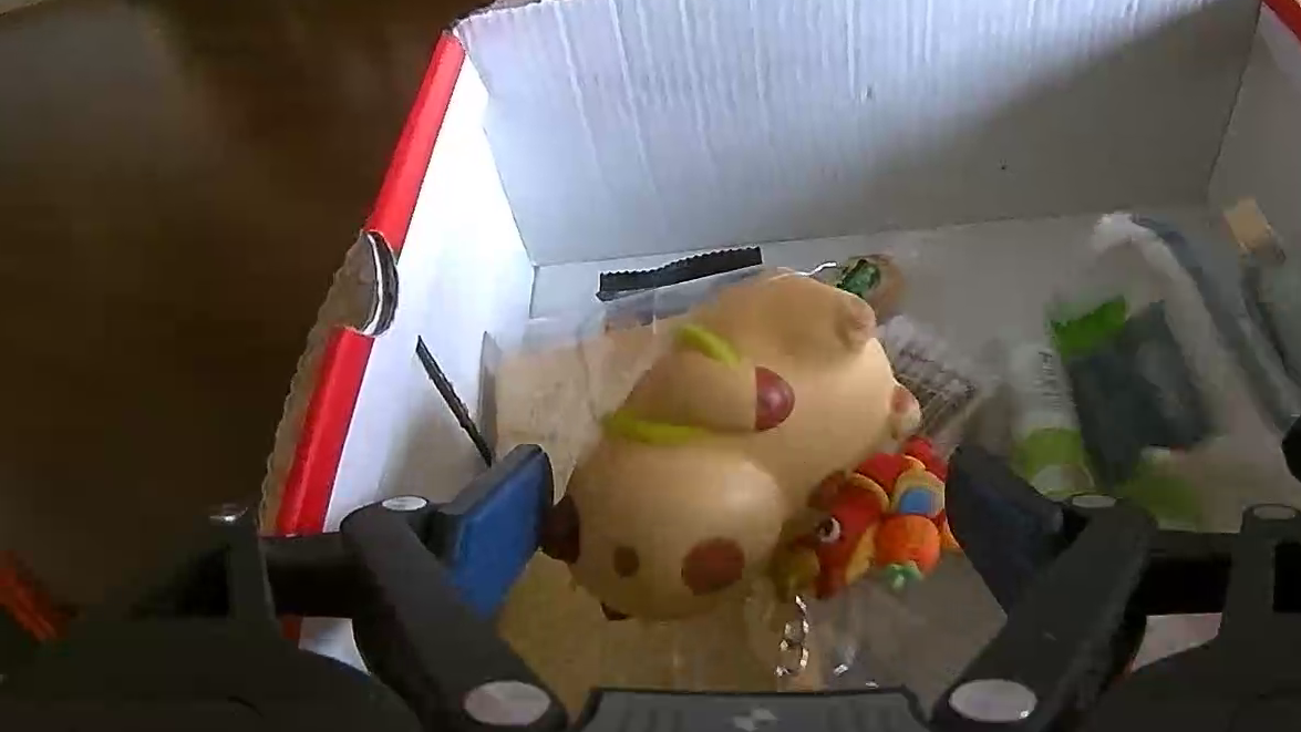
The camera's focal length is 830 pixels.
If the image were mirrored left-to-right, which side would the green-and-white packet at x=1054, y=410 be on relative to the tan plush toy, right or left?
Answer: left
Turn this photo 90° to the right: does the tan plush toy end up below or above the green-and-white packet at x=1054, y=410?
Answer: above
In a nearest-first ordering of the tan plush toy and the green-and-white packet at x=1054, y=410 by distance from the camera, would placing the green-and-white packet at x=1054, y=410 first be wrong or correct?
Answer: wrong
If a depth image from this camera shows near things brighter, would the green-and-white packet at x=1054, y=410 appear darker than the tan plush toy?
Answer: yes
